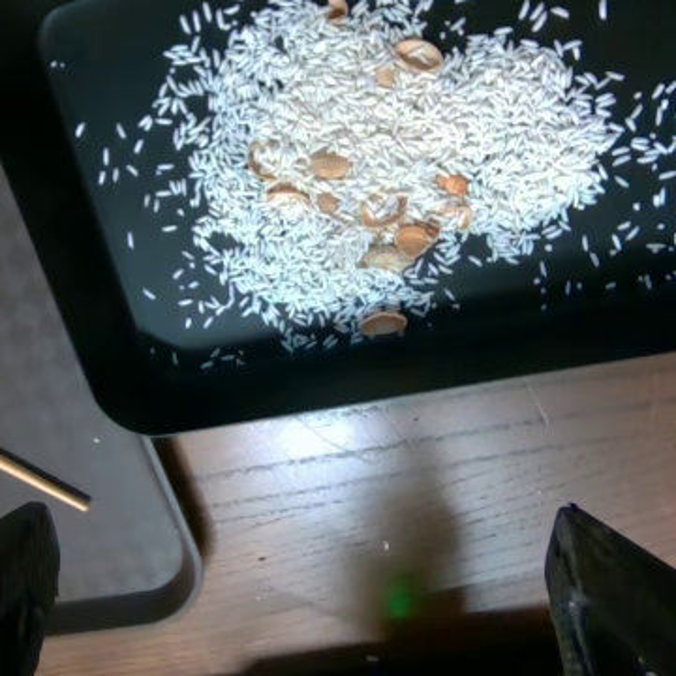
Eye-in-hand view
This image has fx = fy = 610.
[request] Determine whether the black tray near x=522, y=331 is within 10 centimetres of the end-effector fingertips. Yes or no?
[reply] No
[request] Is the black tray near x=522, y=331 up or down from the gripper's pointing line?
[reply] Down
